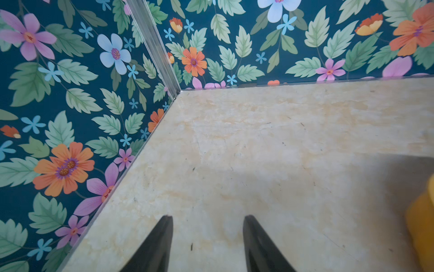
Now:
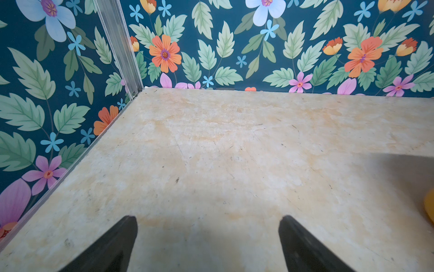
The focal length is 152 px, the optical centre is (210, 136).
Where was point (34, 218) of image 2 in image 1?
[120, 185]
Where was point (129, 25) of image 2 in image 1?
[165, 44]
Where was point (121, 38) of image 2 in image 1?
[160, 55]
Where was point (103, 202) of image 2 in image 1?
[151, 179]
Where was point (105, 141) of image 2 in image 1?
[153, 139]
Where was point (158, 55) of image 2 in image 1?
[189, 63]
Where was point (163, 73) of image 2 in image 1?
[194, 77]
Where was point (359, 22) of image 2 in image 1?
out of view
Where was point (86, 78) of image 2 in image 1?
[140, 94]
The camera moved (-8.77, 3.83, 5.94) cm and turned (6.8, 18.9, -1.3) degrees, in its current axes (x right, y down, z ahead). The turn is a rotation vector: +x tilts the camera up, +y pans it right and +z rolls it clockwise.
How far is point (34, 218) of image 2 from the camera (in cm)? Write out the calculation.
Same point in image 1: (120, 185)
Lens distortion: small, but non-square pixels can throw off triangulation
Depth by eye ≈ 18.6 cm
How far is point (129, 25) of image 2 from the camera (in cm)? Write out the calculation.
Same point in image 1: (165, 44)
Lens distortion: small, but non-square pixels can throw off triangulation
Depth by eye ≈ 38.1 cm
